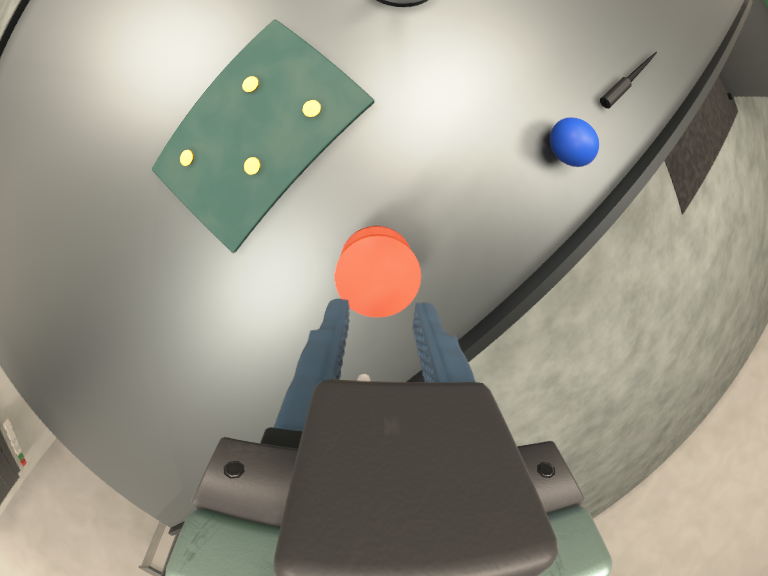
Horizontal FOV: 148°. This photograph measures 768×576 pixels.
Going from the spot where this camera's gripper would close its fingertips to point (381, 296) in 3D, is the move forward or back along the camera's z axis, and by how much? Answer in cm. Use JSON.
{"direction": "forward", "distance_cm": 7.8}

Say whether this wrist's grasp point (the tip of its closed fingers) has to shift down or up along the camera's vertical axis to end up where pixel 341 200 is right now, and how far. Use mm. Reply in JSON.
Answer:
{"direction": "up", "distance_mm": 96}

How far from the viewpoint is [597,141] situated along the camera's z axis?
20.6 centimetres

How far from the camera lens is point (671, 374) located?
1646mm

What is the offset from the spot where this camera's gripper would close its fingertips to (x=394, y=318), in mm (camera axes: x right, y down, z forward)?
(12, 17, 144)

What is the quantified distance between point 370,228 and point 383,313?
0.262ft

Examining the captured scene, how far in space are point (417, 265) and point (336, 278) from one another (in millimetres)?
66

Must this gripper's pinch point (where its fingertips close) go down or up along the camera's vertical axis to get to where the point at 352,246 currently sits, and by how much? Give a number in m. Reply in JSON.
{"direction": "up", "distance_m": 0.047}

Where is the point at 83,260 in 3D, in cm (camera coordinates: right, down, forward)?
(-42.0, -3.8, 26.3)

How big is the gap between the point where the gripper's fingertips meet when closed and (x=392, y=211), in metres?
0.136

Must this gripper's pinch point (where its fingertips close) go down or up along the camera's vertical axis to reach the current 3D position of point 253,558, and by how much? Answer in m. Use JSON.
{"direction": "down", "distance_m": 0.029}

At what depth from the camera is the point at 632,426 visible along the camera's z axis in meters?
1.822

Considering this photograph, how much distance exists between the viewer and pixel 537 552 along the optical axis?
20 mm

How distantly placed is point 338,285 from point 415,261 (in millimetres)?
65

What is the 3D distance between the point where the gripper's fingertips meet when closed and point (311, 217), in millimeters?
147

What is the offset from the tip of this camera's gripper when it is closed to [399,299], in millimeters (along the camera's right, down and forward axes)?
(14, -5, 80)

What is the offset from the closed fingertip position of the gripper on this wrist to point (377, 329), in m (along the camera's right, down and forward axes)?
(-0.006, 0.029, 0.148)

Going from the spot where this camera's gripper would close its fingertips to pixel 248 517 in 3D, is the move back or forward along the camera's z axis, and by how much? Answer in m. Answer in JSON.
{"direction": "back", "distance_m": 0.129}

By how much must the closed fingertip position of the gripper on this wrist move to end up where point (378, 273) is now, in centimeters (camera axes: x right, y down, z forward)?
(-0.3, -2.7, 7.1)

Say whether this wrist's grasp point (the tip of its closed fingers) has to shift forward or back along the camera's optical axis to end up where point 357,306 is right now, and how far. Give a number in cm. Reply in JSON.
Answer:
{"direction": "forward", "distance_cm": 8.0}
